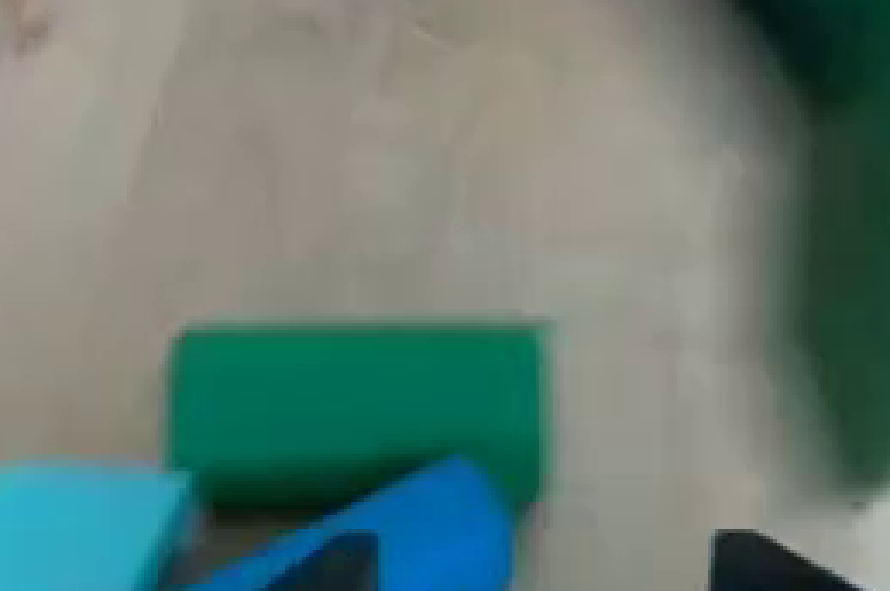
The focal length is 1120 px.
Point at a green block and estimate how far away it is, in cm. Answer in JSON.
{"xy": [321, 410], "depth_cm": 17.5}
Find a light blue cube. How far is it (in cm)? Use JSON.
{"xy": [70, 530], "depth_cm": 17.1}
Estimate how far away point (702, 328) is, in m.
0.216
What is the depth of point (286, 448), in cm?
17.4
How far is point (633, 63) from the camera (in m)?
0.275
